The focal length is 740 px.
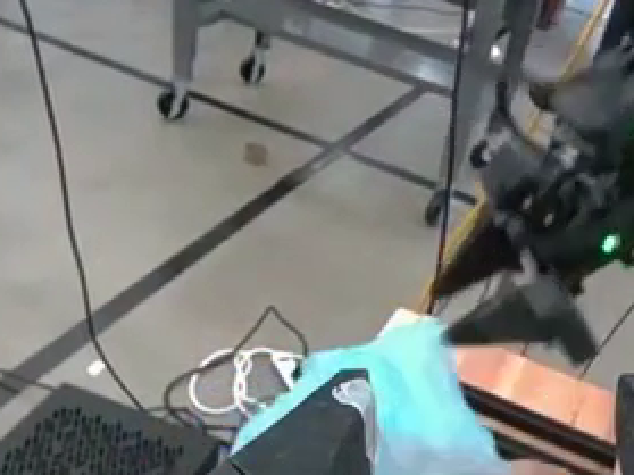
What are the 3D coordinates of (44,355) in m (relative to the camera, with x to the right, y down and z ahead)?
(-0.677, 0.303, 1.987)

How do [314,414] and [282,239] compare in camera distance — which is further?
[282,239]

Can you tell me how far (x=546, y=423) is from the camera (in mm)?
831

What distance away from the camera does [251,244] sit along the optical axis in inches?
98.20

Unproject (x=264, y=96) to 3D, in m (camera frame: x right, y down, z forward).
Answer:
(-0.220, -0.632, 3.463)

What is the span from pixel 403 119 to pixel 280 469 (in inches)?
138.47

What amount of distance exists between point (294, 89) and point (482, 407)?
113.19 inches

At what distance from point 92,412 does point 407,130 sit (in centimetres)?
257.9

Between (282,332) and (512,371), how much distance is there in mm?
1265

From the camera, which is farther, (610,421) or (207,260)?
(207,260)

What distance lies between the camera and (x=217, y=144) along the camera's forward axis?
3.042 m

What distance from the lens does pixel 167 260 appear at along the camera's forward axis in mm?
2375

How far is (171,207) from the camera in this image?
8.622 feet

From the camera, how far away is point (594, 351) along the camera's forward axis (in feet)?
1.427

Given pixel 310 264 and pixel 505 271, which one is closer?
pixel 505 271

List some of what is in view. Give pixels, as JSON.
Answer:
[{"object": "bag", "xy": [391, 430]}]

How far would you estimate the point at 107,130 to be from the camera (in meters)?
3.025

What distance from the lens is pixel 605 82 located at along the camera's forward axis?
17.05 inches
